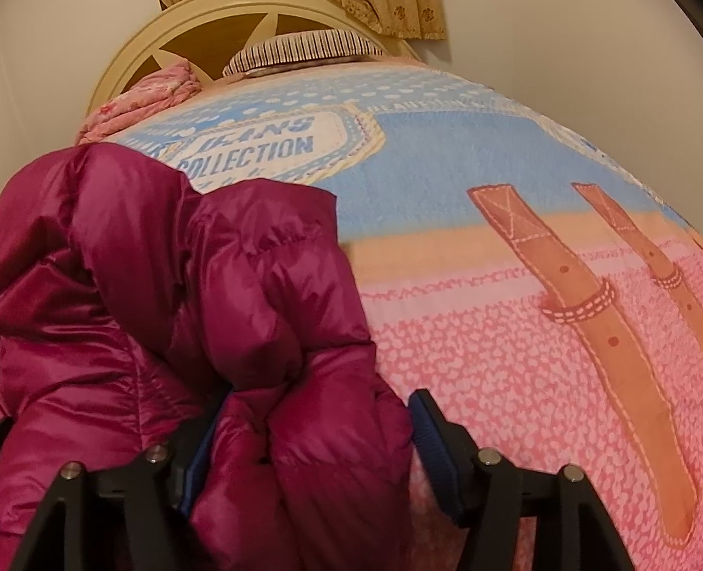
Give me the depth of the spot at pixel (173, 537). Use cm. Return JSON. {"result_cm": 3.9}
Give me the depth of the spot at pixel (243, 509). Use cm. Return JSON. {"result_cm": 6.0}
Give me the depth of the spot at pixel (151, 173). Use cm. Return JSON. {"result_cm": 9.2}
Give me the depth of the spot at pixel (546, 294). Use cm. Return JSON. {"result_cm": 15.2}
Give me the depth of the spot at pixel (294, 88). Use cm. Return JSON. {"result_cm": 64.3}
Give me the depth of the spot at pixel (151, 530). Use cm. Return JSON. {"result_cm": 3.9}
Can you tell how far the spot at pixel (440, 390) is from the camera, in cm? Return JSON. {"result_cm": 12.1}
Compute the norm of the vector from the spot at pixel (151, 530) to the spot at pixel (294, 88). Use cm. Return JSON. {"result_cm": 80.6}
